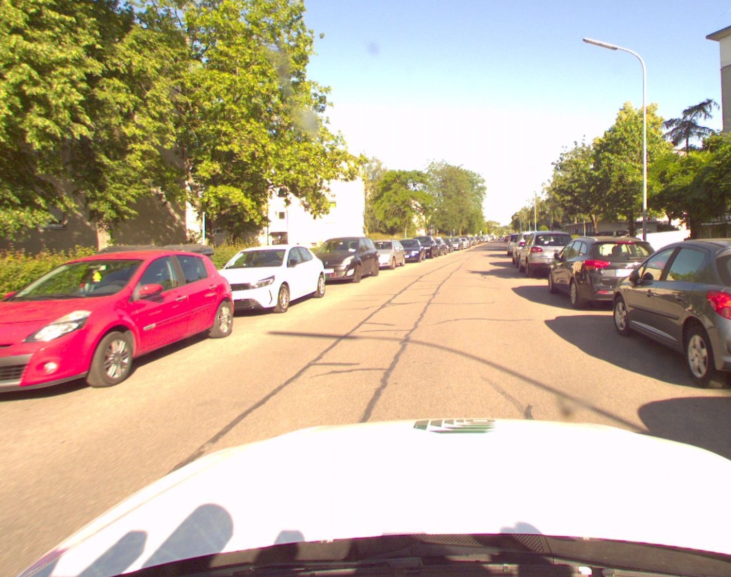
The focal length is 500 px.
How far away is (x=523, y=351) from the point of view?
21.2 feet

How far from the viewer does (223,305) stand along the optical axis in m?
8.76

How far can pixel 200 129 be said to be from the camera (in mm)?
28301

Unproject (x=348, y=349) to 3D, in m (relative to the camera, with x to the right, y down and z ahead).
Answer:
(-0.18, 0.83, 7.34)

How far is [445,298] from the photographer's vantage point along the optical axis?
12174mm

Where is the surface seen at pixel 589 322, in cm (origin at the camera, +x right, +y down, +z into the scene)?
(398, 62, 842)

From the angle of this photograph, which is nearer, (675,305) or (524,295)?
(675,305)

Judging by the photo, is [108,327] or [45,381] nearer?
[45,381]

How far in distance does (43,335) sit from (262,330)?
12.9 ft

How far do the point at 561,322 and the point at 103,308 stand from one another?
22.0 ft

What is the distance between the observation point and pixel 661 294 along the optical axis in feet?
18.7

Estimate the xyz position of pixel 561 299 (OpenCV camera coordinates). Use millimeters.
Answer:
(4720, 267, 11454)

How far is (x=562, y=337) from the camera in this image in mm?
7227

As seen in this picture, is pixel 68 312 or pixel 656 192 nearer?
pixel 68 312

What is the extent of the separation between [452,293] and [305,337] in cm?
562

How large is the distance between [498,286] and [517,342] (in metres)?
8.00

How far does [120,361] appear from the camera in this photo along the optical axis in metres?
6.36

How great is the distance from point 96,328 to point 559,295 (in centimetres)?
987

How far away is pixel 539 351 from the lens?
652cm

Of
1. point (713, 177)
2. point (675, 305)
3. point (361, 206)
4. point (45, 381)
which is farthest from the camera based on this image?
point (361, 206)

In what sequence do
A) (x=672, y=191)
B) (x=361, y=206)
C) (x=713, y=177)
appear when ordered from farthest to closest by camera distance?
(x=361, y=206) → (x=672, y=191) → (x=713, y=177)

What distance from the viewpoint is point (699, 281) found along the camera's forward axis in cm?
465

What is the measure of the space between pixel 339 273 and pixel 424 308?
6.94 meters
